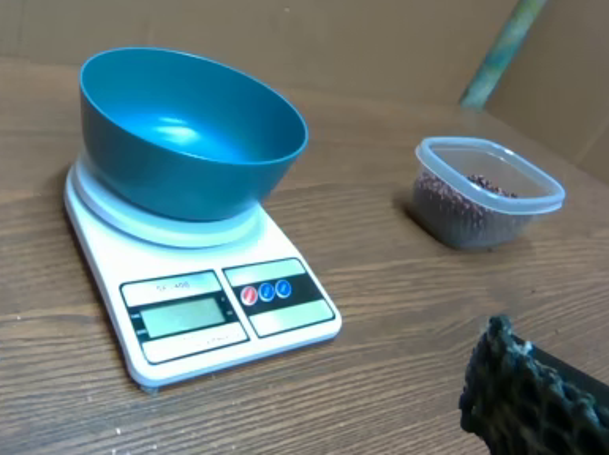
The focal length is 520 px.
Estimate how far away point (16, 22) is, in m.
0.561
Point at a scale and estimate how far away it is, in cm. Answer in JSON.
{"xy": [217, 299], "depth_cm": 32.5}
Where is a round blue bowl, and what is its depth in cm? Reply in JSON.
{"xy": [192, 131], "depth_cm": 44.6}
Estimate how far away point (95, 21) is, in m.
0.600
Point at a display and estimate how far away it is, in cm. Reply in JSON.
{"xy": [189, 315], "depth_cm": 30.8}
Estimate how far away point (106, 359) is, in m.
0.287
